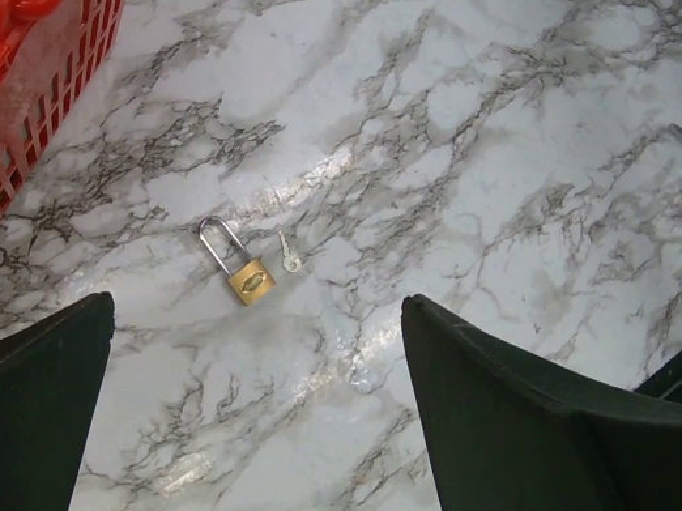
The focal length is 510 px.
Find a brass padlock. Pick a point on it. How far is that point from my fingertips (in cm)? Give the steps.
Where the fingertips would meet: at (255, 306), depth ≈ 14.9 cm
Brass padlock: at (252, 280), depth ≈ 39.4 cm
Ahead = object depth - fingertip depth = 39.4 - 14.9 = 24.5 cm
Right of the fingertips ≈ -1.3 cm
Down from the fingertips ≈ 1.1 cm
Straight-line distance = √(ahead² + right² + down²) = √(24.5² + (-1.3)² + 1.1²) = 24.6 cm
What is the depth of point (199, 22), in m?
0.421
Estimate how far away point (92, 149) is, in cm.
38.3
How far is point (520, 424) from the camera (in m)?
0.078
